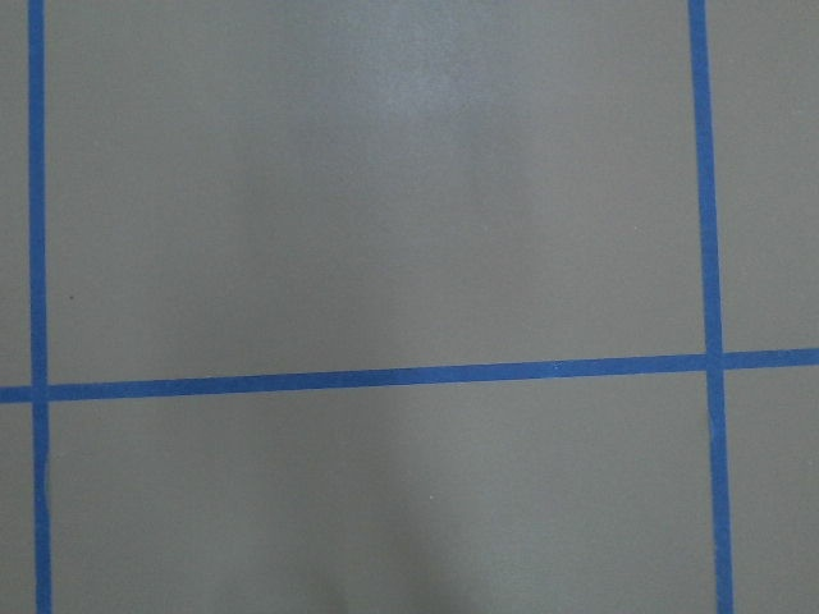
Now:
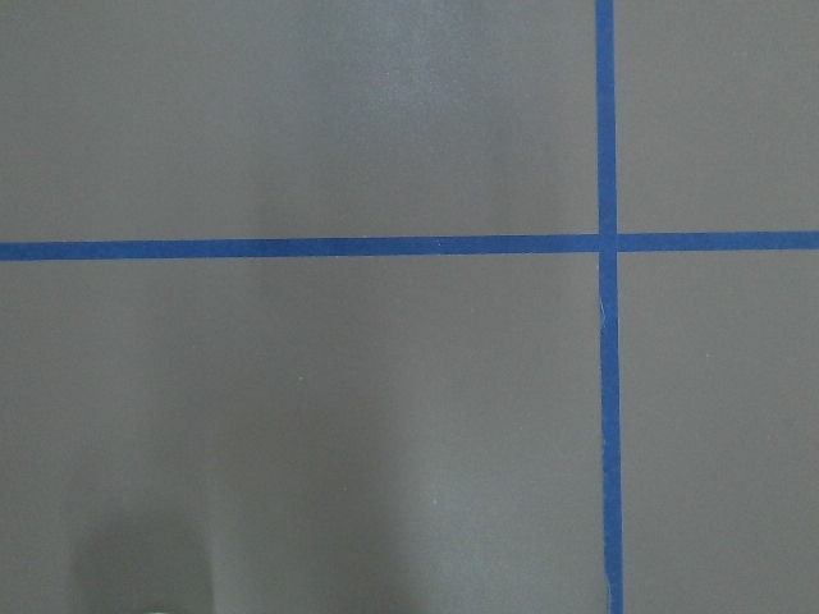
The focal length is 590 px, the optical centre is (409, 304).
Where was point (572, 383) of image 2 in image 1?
[686, 495]
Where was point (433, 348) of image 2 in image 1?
[553, 466]
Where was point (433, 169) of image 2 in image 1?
[547, 298]
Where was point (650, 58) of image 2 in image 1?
[748, 186]
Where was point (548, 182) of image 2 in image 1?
[656, 306]
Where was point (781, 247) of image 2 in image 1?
out of view
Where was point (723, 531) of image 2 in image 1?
out of view
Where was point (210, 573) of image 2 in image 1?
out of view
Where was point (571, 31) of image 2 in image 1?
[672, 163]
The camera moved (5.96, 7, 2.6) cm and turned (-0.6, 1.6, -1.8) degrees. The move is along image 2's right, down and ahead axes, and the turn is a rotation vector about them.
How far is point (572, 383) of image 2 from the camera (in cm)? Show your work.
Same point in image 1: (686, 495)
Lens distortion: small
Without the rotation = (686, 495) rotated by (0.6, -1.6, 1.8) degrees = (659, 494)
Parallax in y = 494 - 383 = 111 px
Pixels from centre = 494 - 304 = 190 px
Depth = (focal length * move down - pixels from centre * move ahead) / parallax = (590 * 7 - 190 * 2.6) / 111 = (4130 - 494) / 111 = 3636 / 111 = 32.8 cm
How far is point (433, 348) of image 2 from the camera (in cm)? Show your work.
Same point in image 1: (553, 466)
Lens distortion: small
Without the rotation = (553, 466) rotated by (0.6, -1.6, 1.8) degrees = (530, 463)
Parallax in y = 463 - 348 = 115 px
Pixels from centre = 463 - 304 = 159 px
Depth = (focal length * move down - pixels from centre * move ahead) / parallax = (590 * 7 - 159 * 2.6) / 115 = (4130 - 413.4) / 115 = 3716.6 / 115 = 32.3 cm
